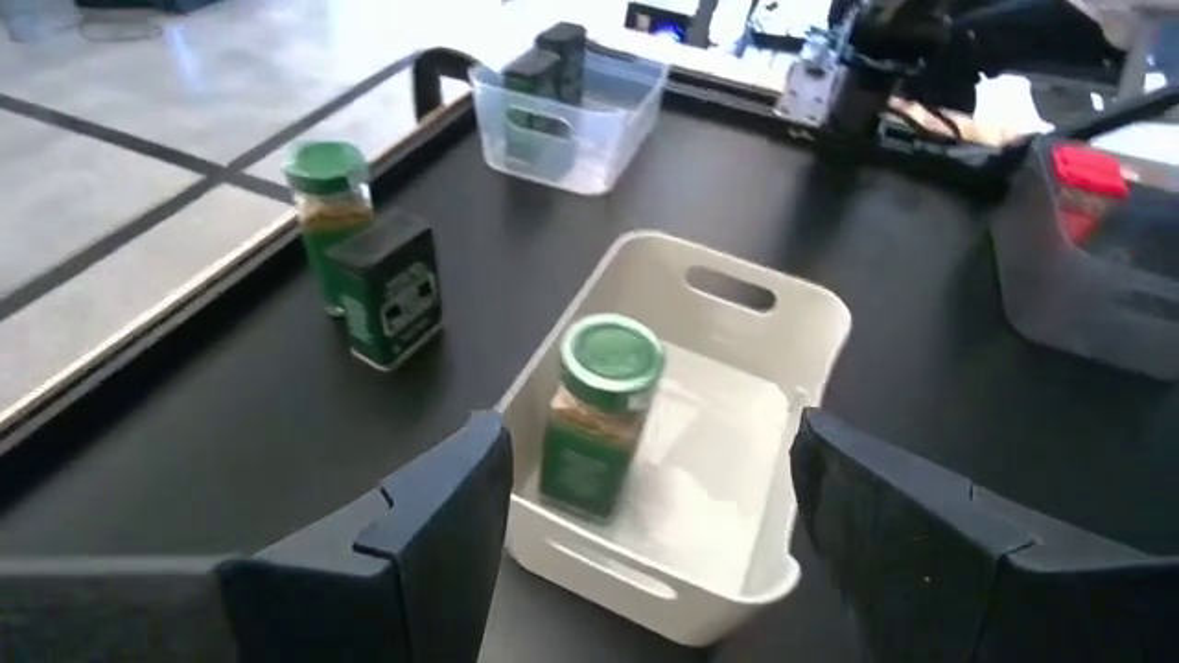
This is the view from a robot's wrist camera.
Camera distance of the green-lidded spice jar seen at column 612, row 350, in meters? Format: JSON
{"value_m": 0.253}
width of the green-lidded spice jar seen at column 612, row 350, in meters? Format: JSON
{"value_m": 0.042}
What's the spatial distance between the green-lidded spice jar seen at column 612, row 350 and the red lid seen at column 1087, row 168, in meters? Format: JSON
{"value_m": 0.468}
